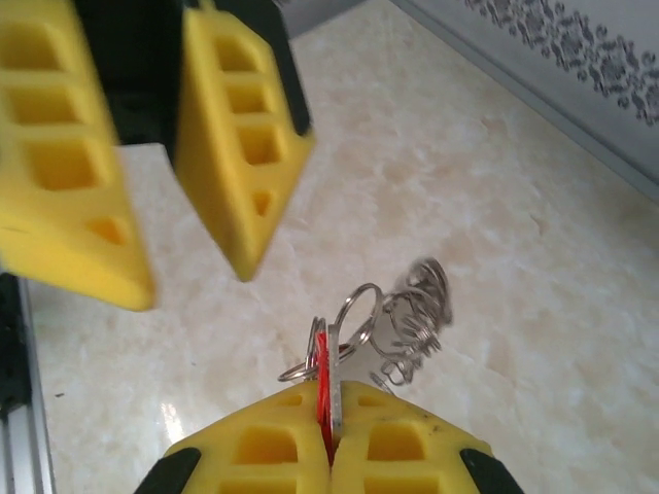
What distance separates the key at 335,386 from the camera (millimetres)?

75 millimetres

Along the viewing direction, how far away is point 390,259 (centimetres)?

46.6 centimetres

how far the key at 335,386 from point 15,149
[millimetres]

71 millimetres

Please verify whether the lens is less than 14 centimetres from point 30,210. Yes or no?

yes

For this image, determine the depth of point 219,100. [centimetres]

9.4 centimetres

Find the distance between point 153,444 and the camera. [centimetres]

41.5 centimetres

